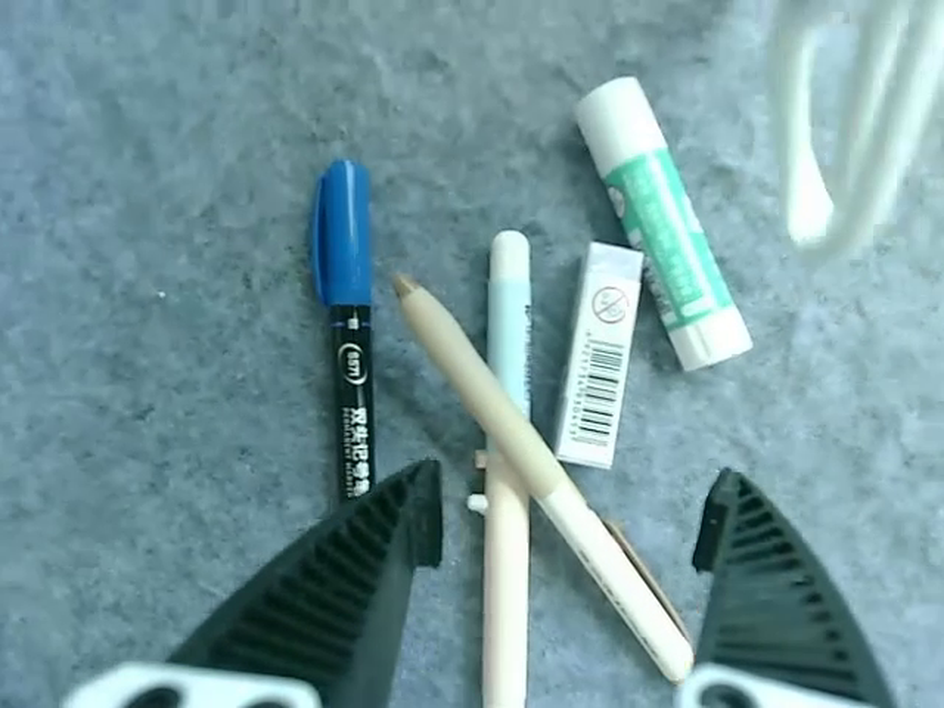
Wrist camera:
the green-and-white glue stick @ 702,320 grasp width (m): 0.02
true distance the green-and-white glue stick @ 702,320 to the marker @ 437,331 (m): 0.07
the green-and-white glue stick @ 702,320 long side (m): 0.08
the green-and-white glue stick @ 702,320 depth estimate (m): 0.18
